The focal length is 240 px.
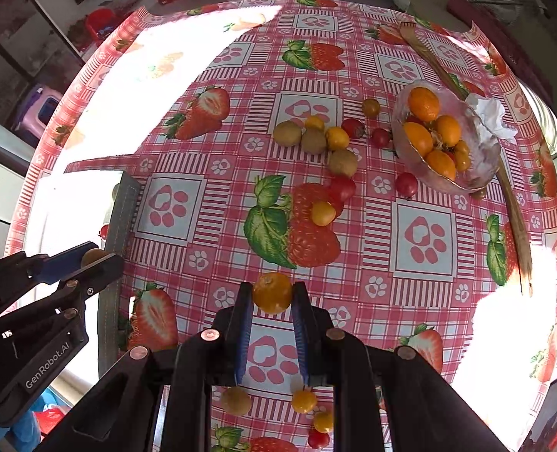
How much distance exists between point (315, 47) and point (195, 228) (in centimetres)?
30.3

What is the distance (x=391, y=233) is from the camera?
19.7cm

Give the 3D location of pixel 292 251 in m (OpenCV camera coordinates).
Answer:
(0.012, 0.022, 0.200)

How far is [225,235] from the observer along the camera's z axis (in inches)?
8.22

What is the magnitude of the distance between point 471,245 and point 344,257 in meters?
0.144

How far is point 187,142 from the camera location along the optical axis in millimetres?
238

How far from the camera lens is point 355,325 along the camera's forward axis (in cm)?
17.9

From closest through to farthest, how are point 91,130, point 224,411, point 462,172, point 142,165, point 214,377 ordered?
1. point 214,377
2. point 224,411
3. point 462,172
4. point 142,165
5. point 91,130

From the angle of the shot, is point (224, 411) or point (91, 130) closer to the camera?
point (224, 411)

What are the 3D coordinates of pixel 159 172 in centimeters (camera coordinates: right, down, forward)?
(-13.0, -5.9, 23.3)

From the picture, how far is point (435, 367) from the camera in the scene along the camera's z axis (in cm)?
15.8

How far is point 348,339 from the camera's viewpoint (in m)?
0.071

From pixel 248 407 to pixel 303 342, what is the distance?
0.443 feet

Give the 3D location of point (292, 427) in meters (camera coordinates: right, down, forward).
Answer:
(0.015, 0.182, 0.157)

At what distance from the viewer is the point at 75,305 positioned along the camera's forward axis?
85 millimetres

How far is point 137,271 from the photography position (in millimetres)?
207

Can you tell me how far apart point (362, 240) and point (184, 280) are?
16.3 centimetres

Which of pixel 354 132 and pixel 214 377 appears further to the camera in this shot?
pixel 354 132

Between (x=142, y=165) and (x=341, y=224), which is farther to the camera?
(x=142, y=165)

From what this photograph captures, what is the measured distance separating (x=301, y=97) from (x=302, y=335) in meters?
0.251

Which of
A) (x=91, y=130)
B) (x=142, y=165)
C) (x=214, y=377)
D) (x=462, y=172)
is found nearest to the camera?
(x=214, y=377)

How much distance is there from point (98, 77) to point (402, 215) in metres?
0.553

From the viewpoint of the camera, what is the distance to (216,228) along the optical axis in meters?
0.211
